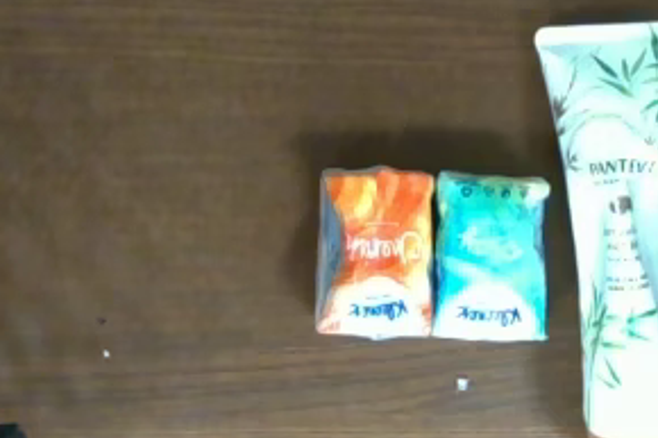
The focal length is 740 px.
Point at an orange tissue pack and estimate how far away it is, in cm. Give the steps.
Pixel: (375, 225)
Endpoints: (373, 337), (376, 169)
Size in pixels = sqrt((376 - 373)^2 + (337 - 169)^2) = 168 px
Physical size ≈ 7.5 cm
Distance from the camera = focal length * physical size / size in pixels = 740 * 7.5 / 168 = 33.0 cm
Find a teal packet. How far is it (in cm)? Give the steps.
Pixel: (491, 207)
Endpoints: (488, 338), (493, 177)
Size in pixels = sqrt((493 - 488)^2 + (338 - 177)^2) = 161 px
Physical size ≈ 7.2 cm
Distance from the camera = focal length * physical size / size in pixels = 740 * 7.2 / 161 = 33.1 cm
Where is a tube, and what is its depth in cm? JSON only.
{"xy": [622, 66], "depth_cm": 32.3}
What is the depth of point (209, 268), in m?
0.355
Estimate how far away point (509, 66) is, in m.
0.355
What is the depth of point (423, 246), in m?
0.330
